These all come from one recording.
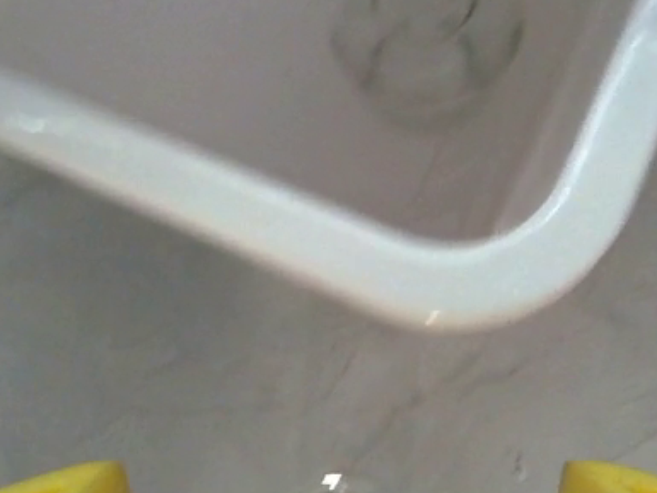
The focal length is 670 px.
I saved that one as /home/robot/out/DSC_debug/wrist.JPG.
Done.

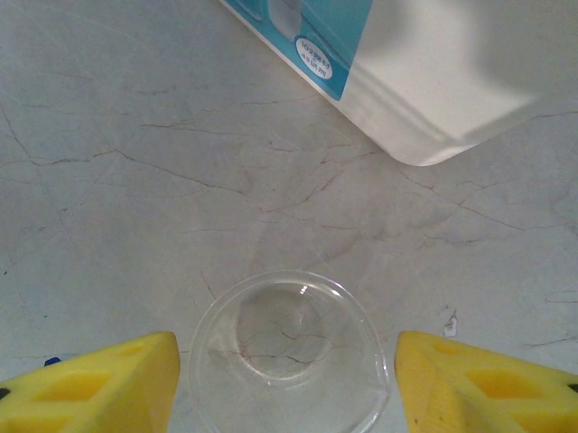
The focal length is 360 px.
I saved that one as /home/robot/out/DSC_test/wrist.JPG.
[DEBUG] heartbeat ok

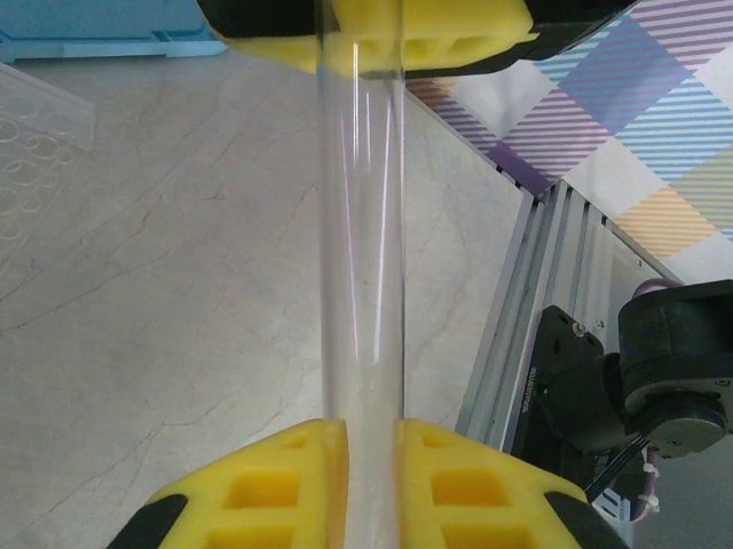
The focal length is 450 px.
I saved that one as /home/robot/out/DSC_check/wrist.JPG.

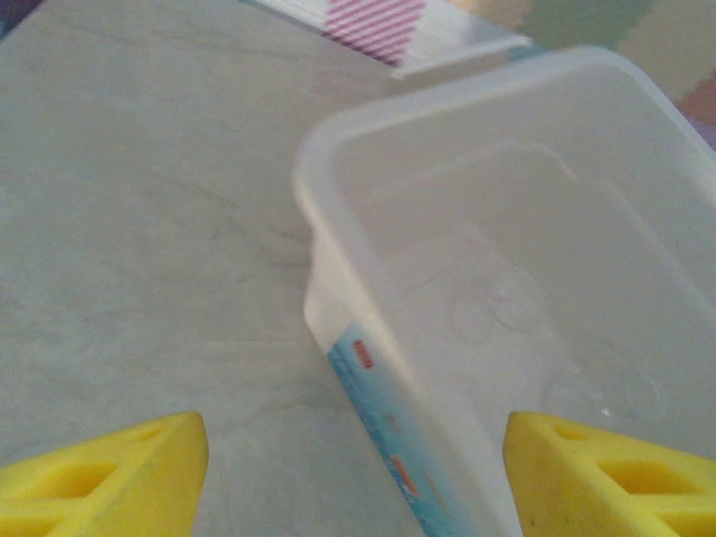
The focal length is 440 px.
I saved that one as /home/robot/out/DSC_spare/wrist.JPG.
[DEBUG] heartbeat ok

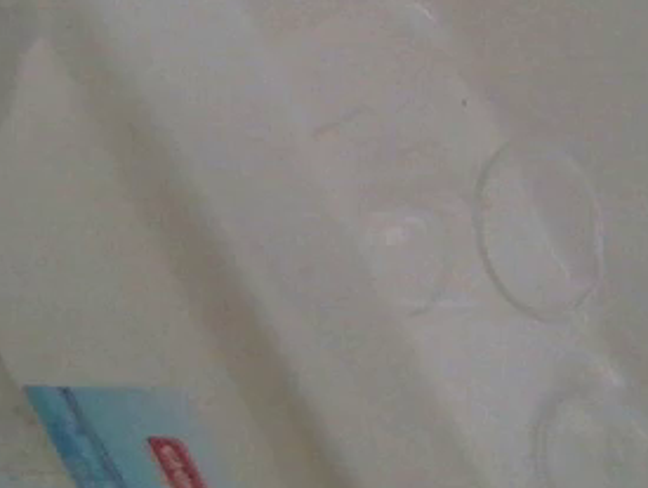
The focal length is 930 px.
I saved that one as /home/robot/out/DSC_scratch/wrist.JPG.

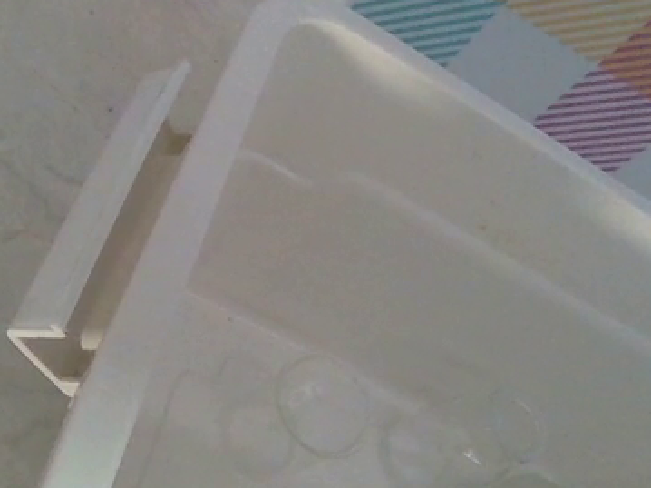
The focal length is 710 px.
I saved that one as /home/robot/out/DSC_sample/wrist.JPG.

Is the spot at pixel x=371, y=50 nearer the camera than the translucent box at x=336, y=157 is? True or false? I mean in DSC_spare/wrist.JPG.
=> false
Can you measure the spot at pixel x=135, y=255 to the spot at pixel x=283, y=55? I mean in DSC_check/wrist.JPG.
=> 213 millimeters
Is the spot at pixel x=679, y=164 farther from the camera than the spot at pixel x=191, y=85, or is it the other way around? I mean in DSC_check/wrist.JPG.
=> the spot at pixel x=679, y=164
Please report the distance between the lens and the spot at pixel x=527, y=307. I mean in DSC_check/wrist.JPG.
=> 413 millimeters
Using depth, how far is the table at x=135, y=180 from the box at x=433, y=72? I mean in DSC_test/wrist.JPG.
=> 122 millimeters
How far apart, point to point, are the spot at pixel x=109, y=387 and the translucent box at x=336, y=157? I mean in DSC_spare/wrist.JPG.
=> 212 millimeters
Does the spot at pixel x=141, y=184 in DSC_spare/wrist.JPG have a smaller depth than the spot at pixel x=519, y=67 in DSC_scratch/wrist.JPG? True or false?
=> false
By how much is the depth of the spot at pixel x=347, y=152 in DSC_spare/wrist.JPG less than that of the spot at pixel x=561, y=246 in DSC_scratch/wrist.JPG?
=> 97 millimeters
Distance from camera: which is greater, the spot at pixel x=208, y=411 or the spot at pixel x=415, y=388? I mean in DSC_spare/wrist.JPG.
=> the spot at pixel x=208, y=411
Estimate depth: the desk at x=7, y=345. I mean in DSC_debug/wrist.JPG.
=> 300 millimeters
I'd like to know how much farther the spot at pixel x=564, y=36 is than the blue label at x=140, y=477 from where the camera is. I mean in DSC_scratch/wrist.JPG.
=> 82 millimeters
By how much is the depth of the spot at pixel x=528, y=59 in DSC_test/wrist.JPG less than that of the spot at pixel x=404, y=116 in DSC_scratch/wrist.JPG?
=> 217 millimeters
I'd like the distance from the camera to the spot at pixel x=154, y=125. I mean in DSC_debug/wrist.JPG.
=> 319 millimeters
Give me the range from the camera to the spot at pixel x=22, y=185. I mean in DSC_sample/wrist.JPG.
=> 351 millimeters
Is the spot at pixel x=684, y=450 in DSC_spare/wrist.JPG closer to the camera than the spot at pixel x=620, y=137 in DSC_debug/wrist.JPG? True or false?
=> false
